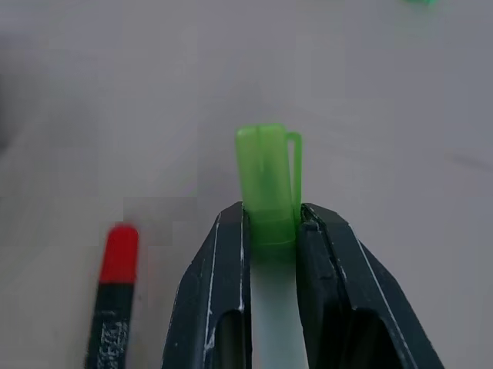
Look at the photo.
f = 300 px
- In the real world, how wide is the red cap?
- 0.016 m.
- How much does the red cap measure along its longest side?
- 0.029 m.
